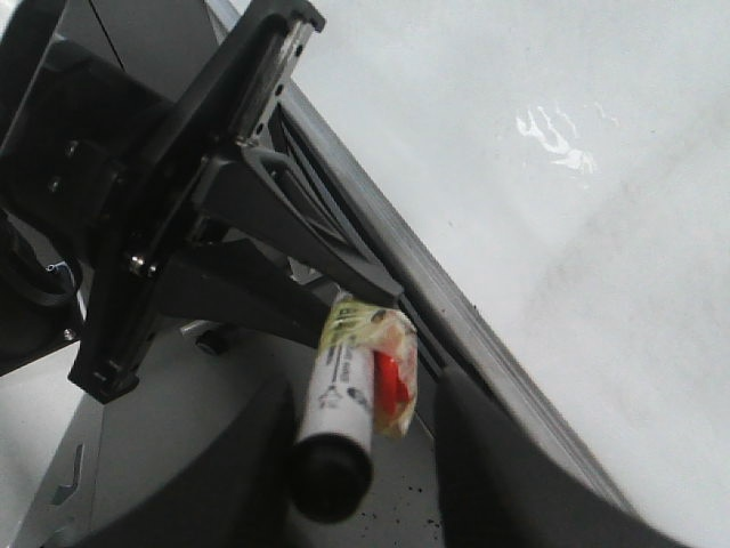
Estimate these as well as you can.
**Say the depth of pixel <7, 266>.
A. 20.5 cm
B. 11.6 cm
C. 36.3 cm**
C

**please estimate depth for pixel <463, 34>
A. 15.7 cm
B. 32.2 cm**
B

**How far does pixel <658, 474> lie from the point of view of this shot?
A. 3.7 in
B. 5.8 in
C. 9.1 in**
C

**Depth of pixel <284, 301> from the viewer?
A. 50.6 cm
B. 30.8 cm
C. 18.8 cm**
C

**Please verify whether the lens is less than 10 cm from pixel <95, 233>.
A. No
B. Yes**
A

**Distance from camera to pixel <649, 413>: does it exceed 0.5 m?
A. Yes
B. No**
B

